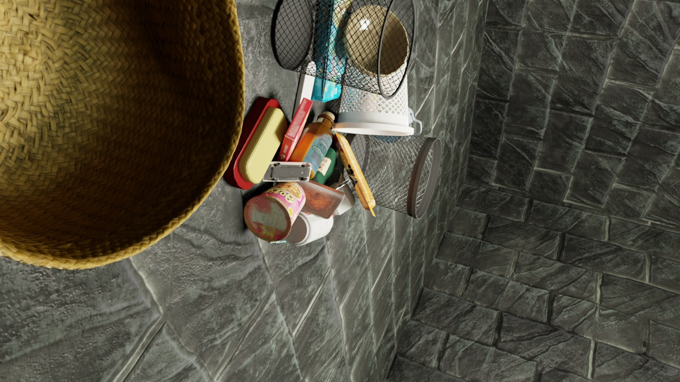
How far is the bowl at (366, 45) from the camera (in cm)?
104.5
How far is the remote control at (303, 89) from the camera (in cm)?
100.3
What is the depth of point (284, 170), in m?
0.923
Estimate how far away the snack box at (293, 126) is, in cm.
93.3
